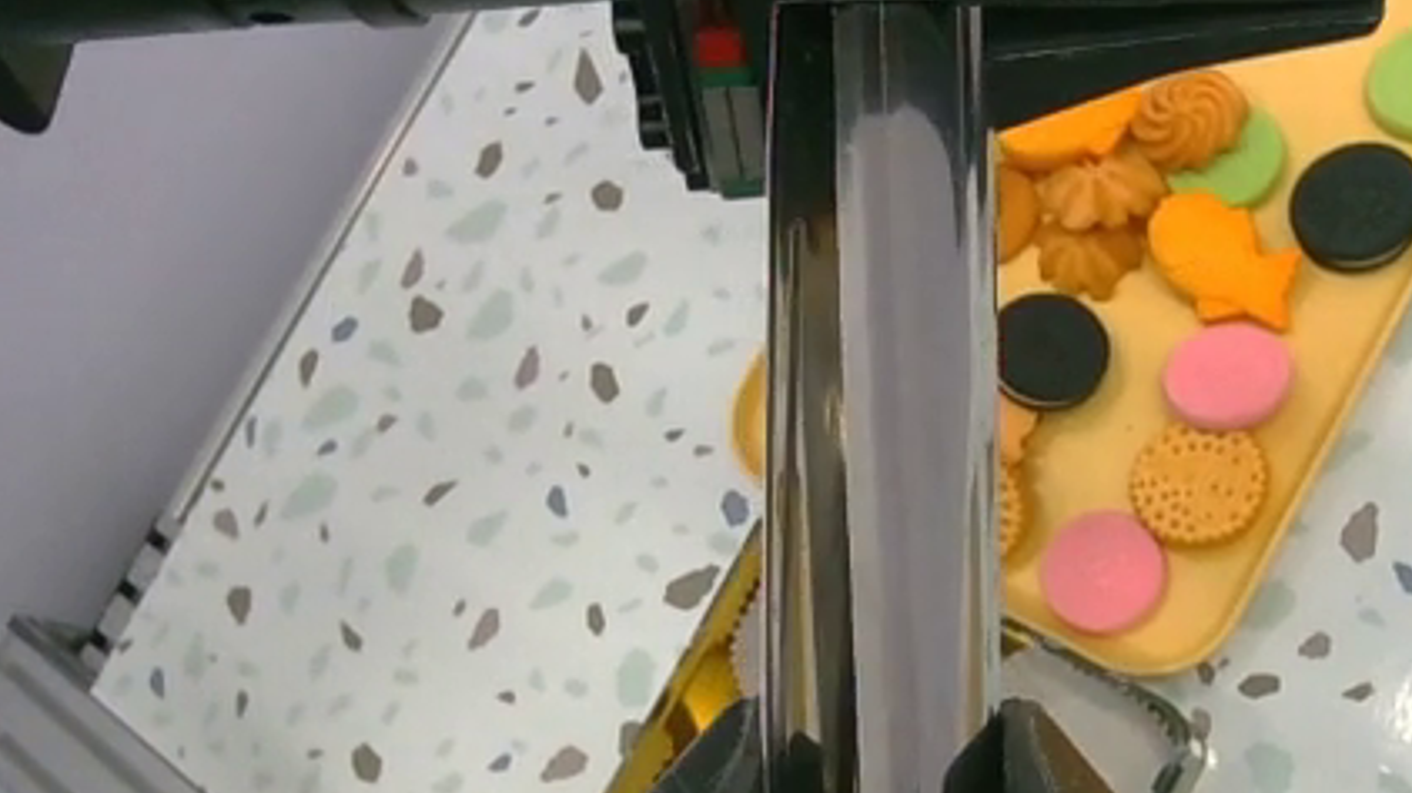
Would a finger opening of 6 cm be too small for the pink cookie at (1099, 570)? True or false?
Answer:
false
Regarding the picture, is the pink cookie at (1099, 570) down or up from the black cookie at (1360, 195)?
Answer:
down
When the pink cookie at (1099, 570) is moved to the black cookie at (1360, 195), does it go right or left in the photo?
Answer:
right
